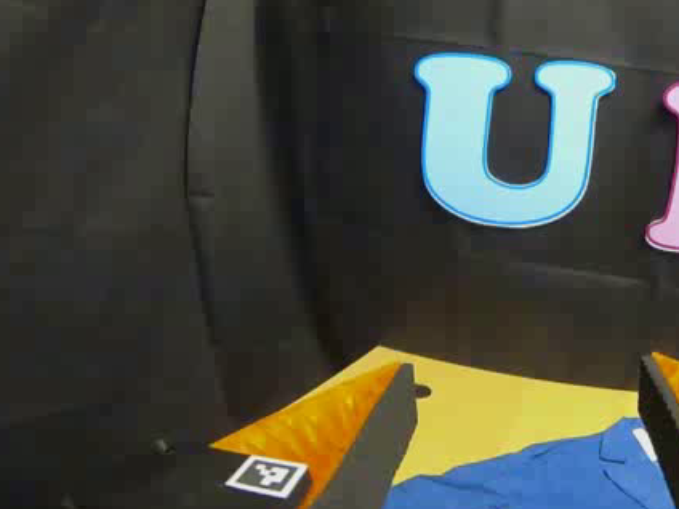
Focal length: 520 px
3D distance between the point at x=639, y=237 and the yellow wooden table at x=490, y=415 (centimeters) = 41.6
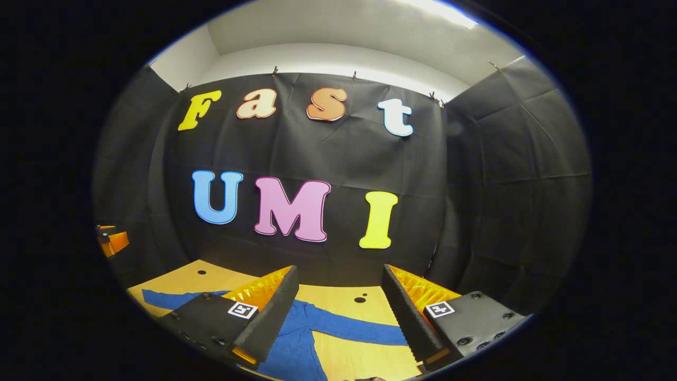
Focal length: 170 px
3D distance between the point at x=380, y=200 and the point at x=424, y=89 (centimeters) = 93.6
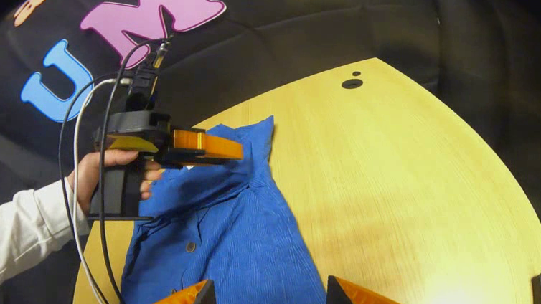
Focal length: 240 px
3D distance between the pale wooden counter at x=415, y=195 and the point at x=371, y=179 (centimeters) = 7.0
